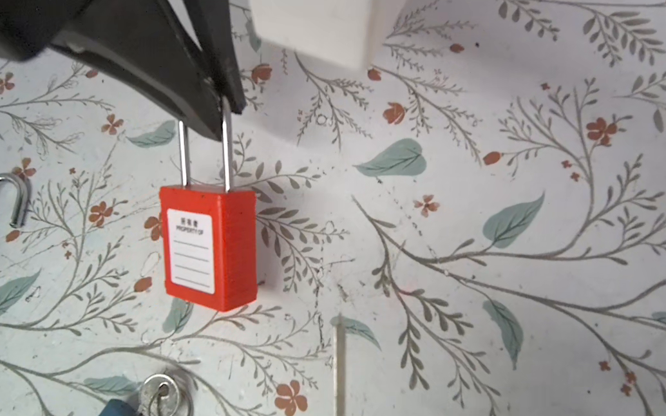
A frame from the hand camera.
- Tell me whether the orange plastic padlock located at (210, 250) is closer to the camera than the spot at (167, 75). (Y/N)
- N
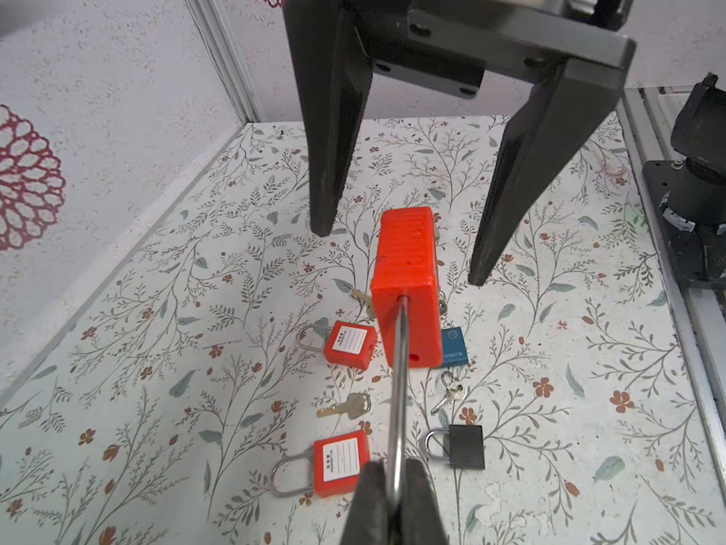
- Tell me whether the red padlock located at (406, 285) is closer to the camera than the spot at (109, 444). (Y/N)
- Y
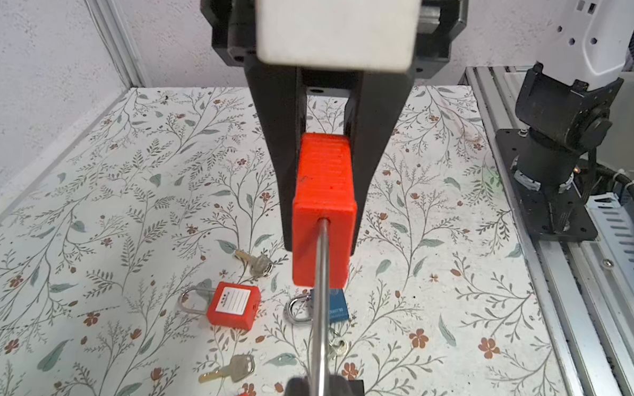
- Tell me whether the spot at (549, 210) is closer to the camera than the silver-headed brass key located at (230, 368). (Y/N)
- N
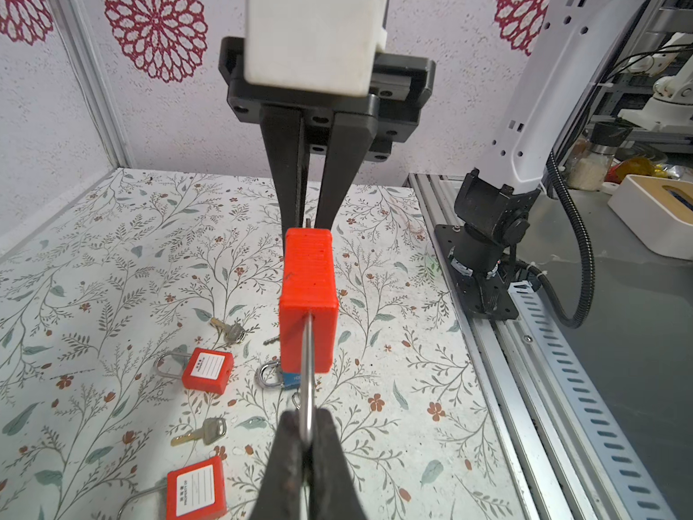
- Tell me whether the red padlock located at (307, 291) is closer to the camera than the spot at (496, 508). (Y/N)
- Y
